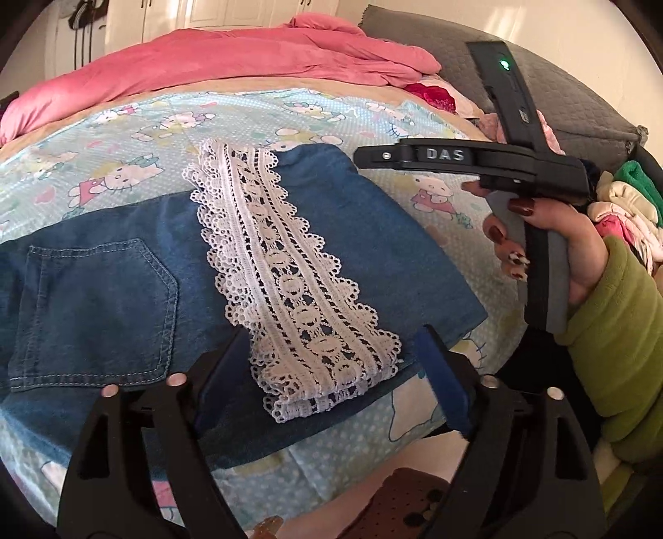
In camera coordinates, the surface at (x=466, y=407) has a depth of 6.2 cm.
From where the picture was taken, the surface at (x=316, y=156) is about 24.1 cm away.
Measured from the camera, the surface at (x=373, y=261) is 17.4 cm away.
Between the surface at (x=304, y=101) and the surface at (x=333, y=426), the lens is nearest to the surface at (x=333, y=426).
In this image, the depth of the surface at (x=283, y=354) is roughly 11.0 cm.
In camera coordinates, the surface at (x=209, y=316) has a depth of 12.4 cm.
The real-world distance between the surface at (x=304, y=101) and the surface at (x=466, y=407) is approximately 53.1 cm.
